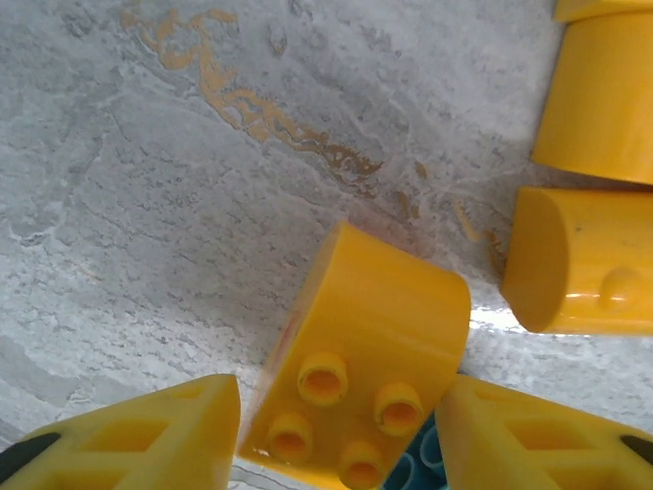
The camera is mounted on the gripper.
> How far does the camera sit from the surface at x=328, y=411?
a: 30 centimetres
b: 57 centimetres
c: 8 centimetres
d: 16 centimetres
c
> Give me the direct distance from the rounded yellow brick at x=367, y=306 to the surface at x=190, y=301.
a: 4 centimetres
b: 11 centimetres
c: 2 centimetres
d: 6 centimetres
d
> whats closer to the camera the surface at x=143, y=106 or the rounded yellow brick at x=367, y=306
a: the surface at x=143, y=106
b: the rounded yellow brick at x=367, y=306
b
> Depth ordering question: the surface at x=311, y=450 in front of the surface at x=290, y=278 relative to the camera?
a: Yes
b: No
a
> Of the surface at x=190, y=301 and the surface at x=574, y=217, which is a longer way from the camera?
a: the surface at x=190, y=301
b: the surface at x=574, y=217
a
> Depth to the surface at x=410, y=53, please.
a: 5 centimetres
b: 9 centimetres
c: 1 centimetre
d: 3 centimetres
b
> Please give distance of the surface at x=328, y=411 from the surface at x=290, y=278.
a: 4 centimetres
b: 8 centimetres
a
